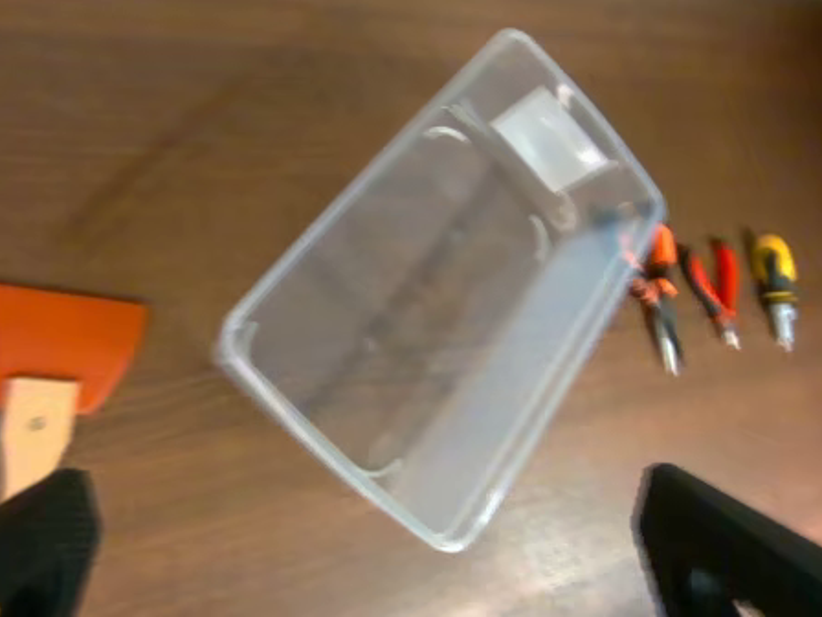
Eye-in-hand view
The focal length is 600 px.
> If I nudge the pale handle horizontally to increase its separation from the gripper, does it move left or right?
left
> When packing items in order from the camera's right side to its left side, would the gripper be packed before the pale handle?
yes
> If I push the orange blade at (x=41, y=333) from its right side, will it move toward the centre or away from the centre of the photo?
away from the centre
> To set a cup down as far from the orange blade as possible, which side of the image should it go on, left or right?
right
